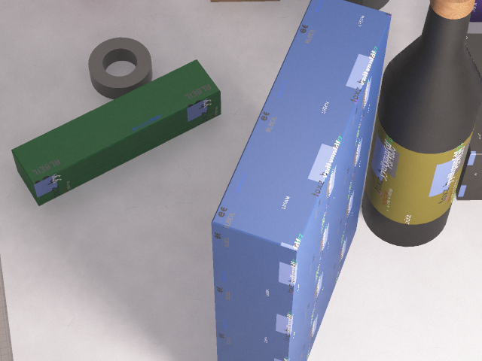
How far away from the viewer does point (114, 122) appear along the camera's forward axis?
1.089m

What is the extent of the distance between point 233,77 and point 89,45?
0.465 feet

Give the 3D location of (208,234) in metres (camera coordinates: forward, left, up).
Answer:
(1.073, 0.028, -0.047)

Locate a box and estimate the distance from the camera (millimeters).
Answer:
(117, 131), 1083 millimeters

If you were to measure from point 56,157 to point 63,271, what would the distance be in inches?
3.91

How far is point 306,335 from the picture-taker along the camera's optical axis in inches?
37.13

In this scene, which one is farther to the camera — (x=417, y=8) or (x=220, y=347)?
(x=417, y=8)

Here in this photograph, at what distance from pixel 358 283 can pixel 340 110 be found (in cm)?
30.3

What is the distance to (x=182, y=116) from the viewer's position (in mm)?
1103

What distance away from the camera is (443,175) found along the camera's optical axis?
3.186 feet

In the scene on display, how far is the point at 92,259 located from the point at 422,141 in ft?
1.023

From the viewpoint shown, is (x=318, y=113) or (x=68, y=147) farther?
(x=68, y=147)

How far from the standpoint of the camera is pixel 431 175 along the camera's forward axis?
966 mm

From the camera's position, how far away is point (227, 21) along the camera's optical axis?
119.4cm

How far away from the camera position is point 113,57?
1.162 meters

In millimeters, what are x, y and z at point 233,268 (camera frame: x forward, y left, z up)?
(779, 4, -56)

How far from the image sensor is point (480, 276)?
1052 mm

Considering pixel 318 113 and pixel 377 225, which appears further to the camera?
pixel 377 225
